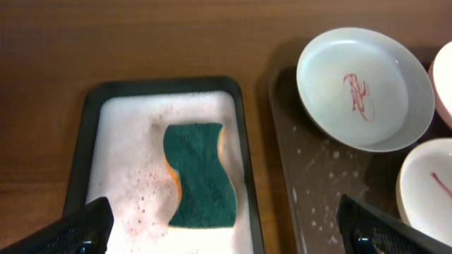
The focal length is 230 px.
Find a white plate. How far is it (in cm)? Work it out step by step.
Position in the image: (366, 91)
Endpoints: (300, 57), (429, 121)
Size in the image = √((429 − 300)² + (121 − 57)²) = 144 px
Real size ≈ 18.6 cm
Depth = focal length × real size / size in the image = 230 × 18.6 / 144 = 29.7 cm
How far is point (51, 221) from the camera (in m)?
0.252
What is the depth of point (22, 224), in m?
0.250
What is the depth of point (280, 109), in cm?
32.2
